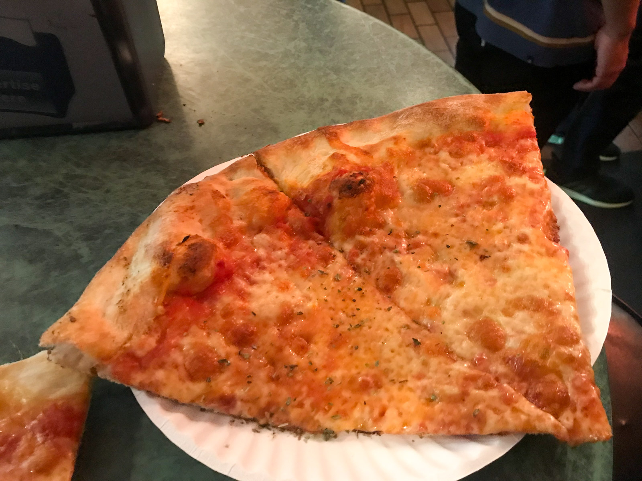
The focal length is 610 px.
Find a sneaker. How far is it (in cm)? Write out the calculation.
Pixel: (599, 192)
Edges: (549, 178), (634, 197)
Size in the image = sqrt((634 - 549)**2 + (197 - 178)**2) = 87 px
Physical size ~ 25.0 cm
Depth = focal length * physical size / size in the image = 610 * 25.0 / 87 = 175.3 cm
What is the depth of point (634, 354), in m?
1.00
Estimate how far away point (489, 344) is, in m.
0.77
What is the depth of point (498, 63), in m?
1.43
